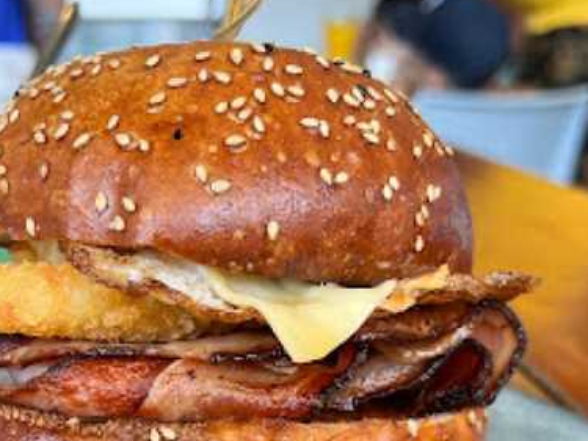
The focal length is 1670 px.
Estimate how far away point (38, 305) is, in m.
0.370
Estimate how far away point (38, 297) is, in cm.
37.0
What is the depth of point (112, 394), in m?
0.355
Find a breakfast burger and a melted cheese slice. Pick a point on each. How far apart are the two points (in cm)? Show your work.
Breakfast burger: at (206, 324), depth ≈ 36.7 cm
Melted cheese slice: at (301, 309), depth ≈ 35.7 cm
Difference in the image plane ≈ 2.1 cm
Depth difference = 36.7 - 35.7 = 1.0 cm
Total distance = √(difference in the image plane² + depth difference²) = √(2.1² + 1.0²) = 2.3 cm
